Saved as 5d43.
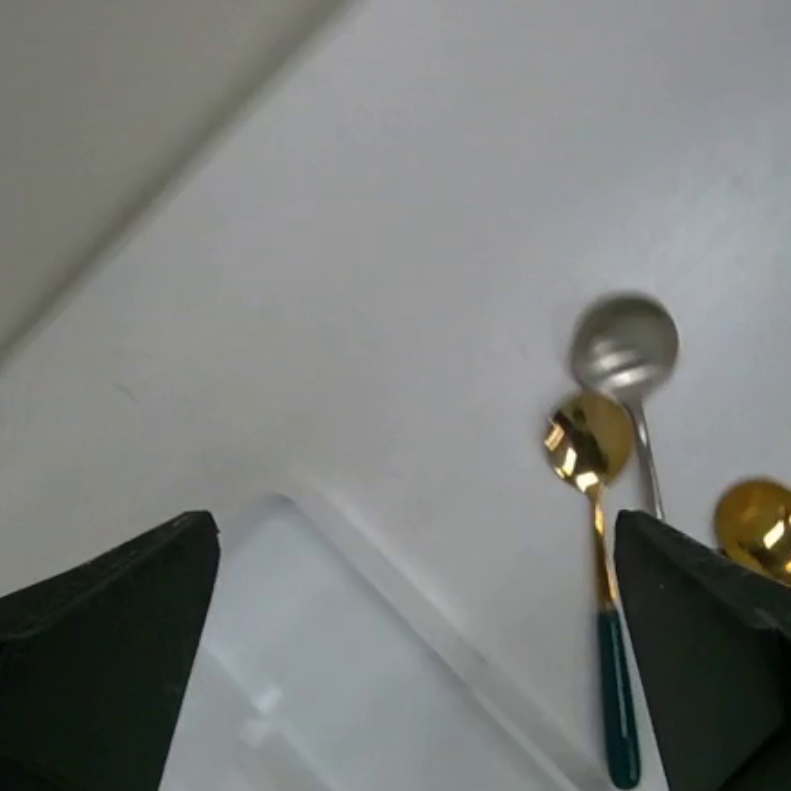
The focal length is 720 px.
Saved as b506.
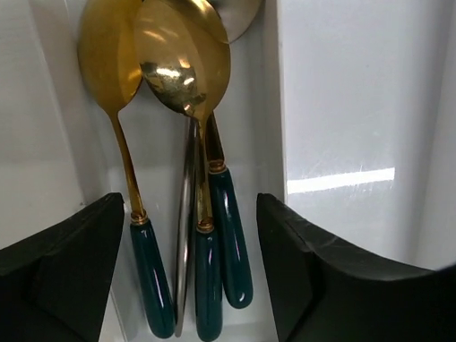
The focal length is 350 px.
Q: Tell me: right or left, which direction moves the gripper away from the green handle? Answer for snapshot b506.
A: Right
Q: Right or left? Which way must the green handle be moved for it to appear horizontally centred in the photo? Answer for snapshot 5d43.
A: Left
